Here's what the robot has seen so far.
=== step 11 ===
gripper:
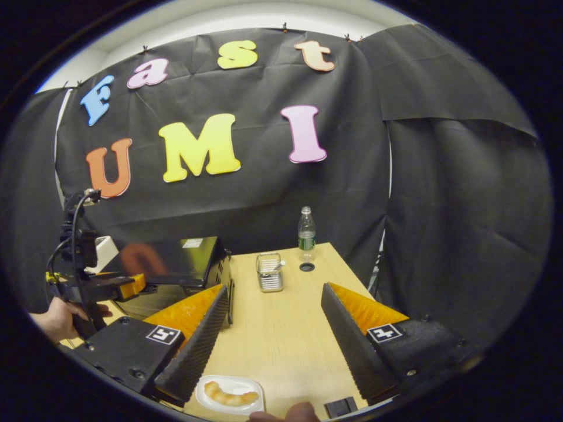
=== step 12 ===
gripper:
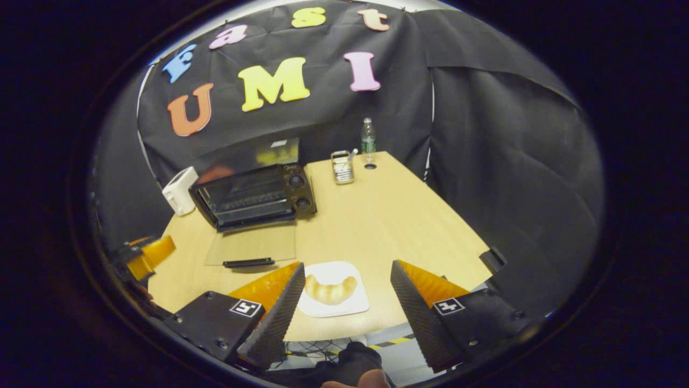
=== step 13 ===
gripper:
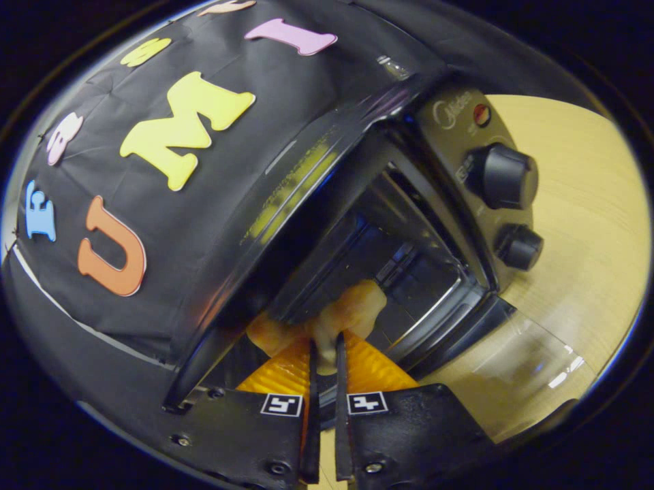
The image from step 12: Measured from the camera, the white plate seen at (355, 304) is 10.8 inches away.
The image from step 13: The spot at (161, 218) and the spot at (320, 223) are 23.1 inches apart.
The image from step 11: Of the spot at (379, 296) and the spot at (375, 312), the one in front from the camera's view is the spot at (375, 312).
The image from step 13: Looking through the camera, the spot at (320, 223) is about 3.1 inches away.
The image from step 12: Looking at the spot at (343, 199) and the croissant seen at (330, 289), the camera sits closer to the croissant seen at (330, 289).
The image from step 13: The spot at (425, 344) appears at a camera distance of 6.5 inches.
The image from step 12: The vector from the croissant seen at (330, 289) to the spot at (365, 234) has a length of 7.2 inches.
